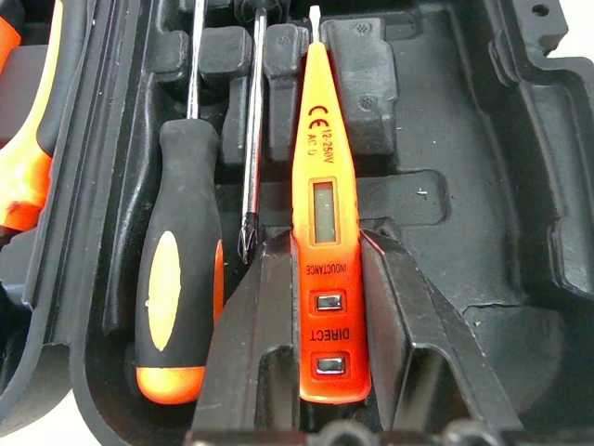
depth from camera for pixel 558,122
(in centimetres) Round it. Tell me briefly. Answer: 10 cm or so.
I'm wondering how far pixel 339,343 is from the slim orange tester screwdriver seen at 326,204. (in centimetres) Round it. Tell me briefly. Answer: approx 3 cm
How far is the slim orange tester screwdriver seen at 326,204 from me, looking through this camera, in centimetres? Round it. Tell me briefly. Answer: 9 cm or so.
